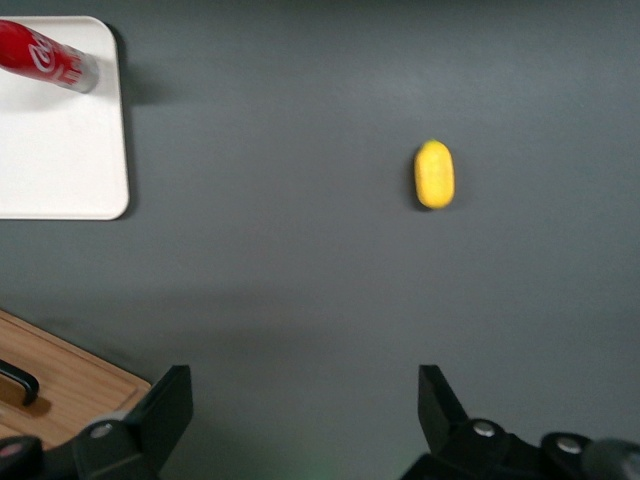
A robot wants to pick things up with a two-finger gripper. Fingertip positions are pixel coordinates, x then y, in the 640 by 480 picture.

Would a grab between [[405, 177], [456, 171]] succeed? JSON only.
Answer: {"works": true}

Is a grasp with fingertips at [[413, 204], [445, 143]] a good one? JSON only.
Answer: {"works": true}

